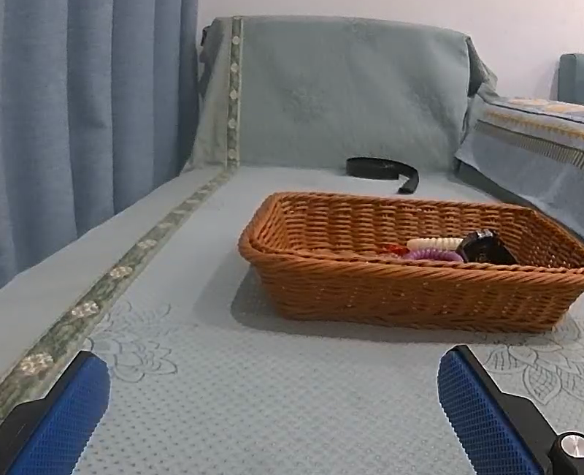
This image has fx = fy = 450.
In the real scene, the point at [407, 123] and the point at [384, 97] are separated by 9.9 cm, point to point.
The extra depth of the wicker basket at [421, 291] over the point at [317, 456] is 10.2 cm.
The vector from the wicker basket at [421, 291] to the point at [439, 281] has a length of 1.6 cm.
The Euclidean distance from the point at [376, 153] to the point at [40, 32] measures 90.4 cm.
The distance between the camera and the point at [40, 32] comes out to 54.2 cm.
From the viewpoint of this photo, the point at [526, 188] is 81.1 cm away.
In camera coordinates, the point at [407, 123] has a depth of 120.6 cm.
Seen from the camera, the point at [439, 281] lies at a depth of 30.0 cm.
